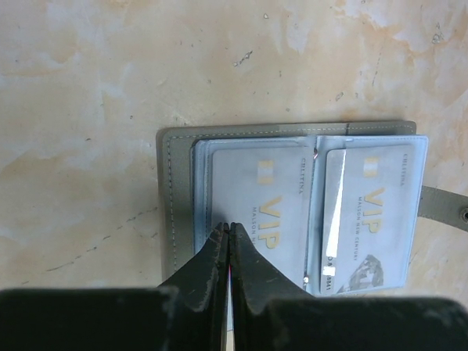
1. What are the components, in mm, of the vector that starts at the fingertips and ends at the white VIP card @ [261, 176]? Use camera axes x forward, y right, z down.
(3, 15, -24)
